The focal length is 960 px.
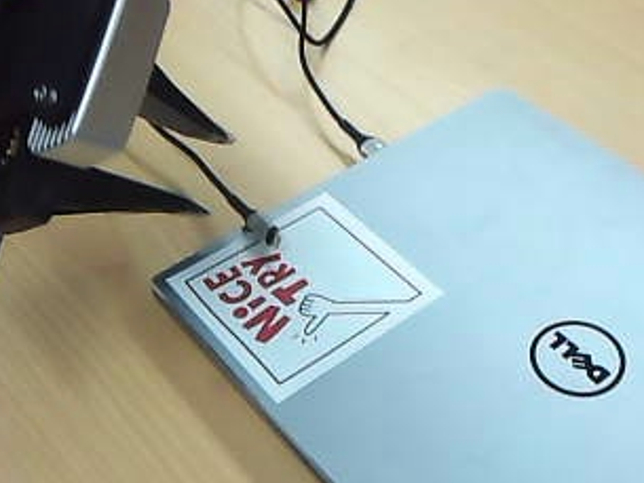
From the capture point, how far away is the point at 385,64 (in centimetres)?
59.7

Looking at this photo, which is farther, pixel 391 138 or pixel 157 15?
pixel 391 138

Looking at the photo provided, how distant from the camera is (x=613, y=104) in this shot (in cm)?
55.5

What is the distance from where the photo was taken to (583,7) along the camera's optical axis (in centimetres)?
63.2

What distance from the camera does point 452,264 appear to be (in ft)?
1.449

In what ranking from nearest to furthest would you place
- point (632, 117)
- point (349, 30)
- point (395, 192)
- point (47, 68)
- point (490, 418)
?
point (47, 68)
point (490, 418)
point (395, 192)
point (632, 117)
point (349, 30)

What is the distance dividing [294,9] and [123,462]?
13.82 inches

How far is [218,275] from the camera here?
44.7cm

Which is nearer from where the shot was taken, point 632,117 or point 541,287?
point 541,287

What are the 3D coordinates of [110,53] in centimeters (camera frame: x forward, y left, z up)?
(32.6, 6.9, 6.2)

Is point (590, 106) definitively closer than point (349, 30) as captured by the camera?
Yes

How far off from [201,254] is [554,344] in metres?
0.168

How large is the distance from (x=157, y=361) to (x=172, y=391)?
19 millimetres

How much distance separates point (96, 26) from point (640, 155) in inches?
12.52

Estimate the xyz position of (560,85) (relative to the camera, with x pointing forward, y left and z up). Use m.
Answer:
(0.570, -0.145, 0.095)

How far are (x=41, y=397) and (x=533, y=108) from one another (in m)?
0.288

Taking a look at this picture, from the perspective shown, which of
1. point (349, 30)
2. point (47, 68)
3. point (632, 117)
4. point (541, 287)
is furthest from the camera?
point (349, 30)

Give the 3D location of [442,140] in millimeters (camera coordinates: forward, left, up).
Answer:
(506, -64, 54)

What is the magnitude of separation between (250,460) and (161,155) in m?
0.208

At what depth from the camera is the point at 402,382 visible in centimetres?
39.7

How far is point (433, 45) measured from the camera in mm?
610

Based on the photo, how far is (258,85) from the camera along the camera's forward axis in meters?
0.587

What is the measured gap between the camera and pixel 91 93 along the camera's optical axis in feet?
1.056
